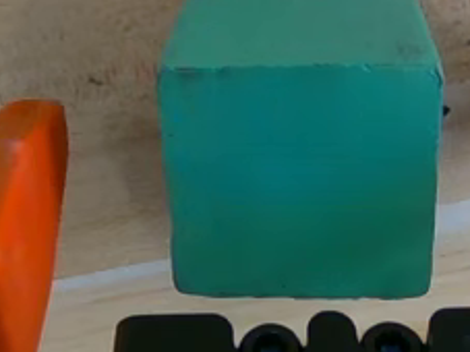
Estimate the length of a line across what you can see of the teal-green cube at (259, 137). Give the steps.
True span: about 3.9 cm
Edges: (162, 137), (437, 137)
Span in pixels = 437 - 162 = 275 px
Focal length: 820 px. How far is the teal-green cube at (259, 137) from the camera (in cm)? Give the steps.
Depth = focal length * true span / span in pixels = 820 * 3.9 / 275 = 11.6 cm
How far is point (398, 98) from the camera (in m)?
0.113
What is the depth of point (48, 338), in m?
0.190
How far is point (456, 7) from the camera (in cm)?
14.9
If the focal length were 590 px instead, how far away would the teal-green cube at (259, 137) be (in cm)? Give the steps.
Depth = focal length * true span / span in pixels = 590 * 3.9 / 275 = 8.4 cm
